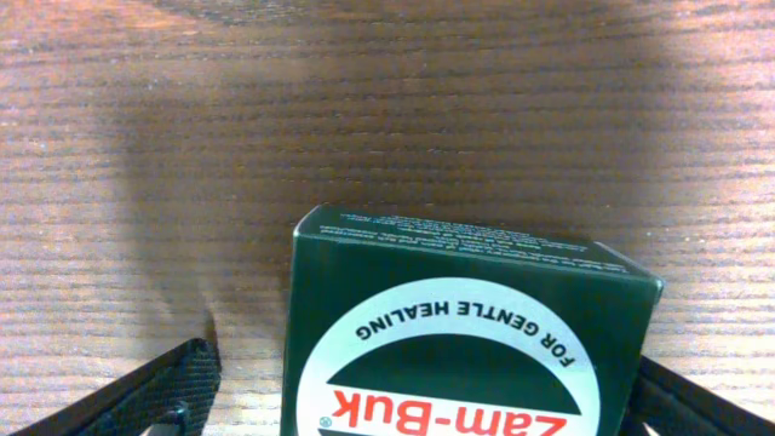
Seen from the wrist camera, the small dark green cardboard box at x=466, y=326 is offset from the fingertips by 0.014 m to the right.
